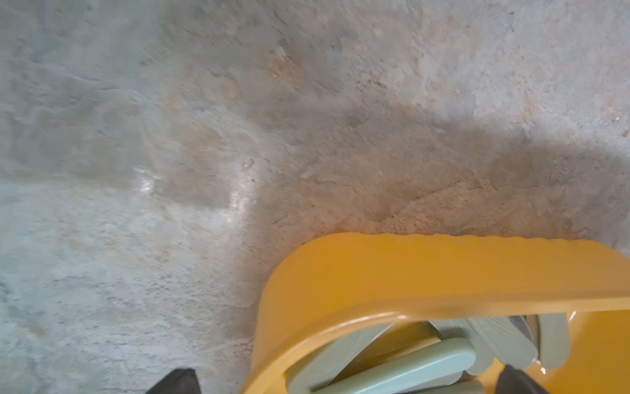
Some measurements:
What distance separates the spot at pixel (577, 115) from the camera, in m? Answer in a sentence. The spot at pixel (577, 115) appears at a camera distance of 0.148 m.
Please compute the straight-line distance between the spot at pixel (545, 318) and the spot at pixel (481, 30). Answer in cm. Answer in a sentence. Measured point to point, the spot at pixel (545, 318) and the spot at pixel (481, 30) are 16.7 cm apart.
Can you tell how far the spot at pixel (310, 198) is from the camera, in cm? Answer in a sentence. Looking through the camera, the spot at pixel (310, 198) is about 14.6 cm away.
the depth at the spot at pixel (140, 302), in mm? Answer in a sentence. Looking through the camera, the spot at pixel (140, 302) is about 156 mm away.
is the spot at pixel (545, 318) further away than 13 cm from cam Yes.
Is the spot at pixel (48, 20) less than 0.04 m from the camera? No.
